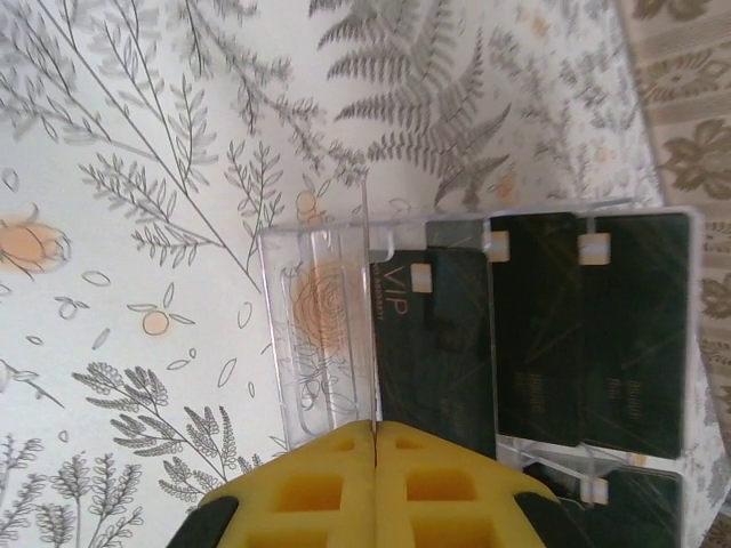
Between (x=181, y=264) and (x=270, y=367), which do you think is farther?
(x=270, y=367)

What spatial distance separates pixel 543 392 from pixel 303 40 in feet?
0.56

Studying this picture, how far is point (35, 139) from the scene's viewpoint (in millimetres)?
143

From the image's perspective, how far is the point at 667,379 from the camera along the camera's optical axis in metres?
0.15

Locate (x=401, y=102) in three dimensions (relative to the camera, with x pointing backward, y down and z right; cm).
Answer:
(-21.4, -8.3, 1.6)

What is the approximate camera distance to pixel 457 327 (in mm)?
164

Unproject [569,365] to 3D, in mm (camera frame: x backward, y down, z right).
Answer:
(-155, 32, 70)

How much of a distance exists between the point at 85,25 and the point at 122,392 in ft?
0.42

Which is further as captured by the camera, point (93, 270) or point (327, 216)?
point (327, 216)

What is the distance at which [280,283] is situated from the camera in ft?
0.63

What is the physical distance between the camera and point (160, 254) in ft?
0.55

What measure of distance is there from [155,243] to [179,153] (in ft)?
0.12

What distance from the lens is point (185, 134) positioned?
0.546 feet

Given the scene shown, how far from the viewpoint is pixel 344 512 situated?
6.0cm

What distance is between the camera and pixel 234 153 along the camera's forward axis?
6.95 inches

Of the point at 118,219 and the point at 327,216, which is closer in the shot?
the point at 118,219

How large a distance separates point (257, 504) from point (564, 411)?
0.436 ft
